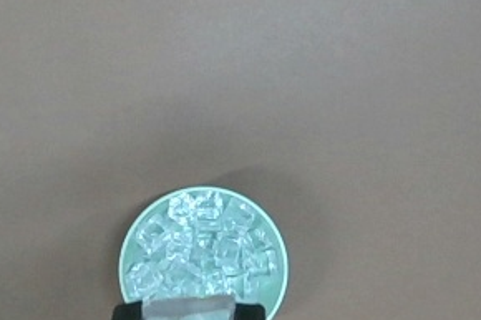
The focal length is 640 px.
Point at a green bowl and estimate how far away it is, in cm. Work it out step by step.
Position in the image: (203, 239)
Endpoints: (126, 237), (285, 259)
Span in pixels = sqrt((285 - 126)^2 + (259 - 237)^2) = 161 px
Real span: about 13.0 cm
Distance = focal length * real span / span in pixels = 640 * 13.0 / 161 = 51.7 cm
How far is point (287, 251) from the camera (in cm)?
56.2
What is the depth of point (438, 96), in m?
0.560
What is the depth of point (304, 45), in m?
0.555
